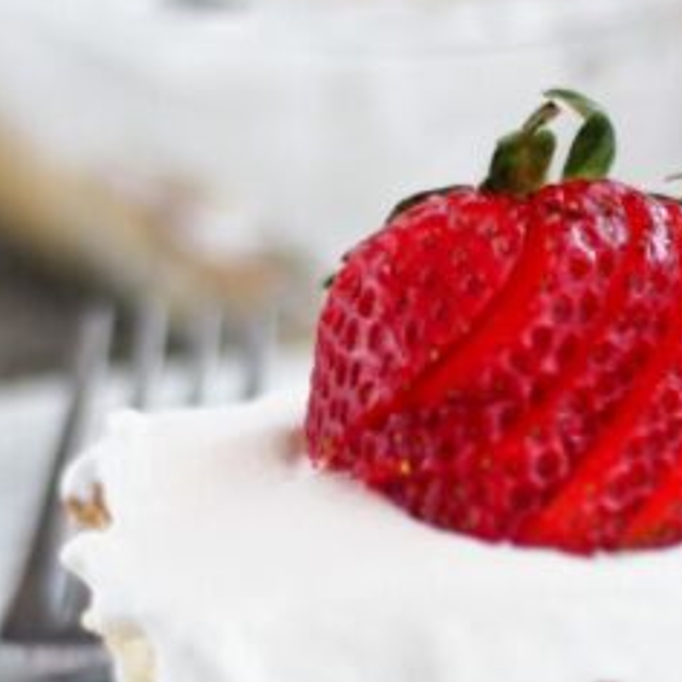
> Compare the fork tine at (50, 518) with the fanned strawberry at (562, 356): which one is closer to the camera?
the fanned strawberry
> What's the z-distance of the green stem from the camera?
348 millimetres
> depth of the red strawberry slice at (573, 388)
340 millimetres
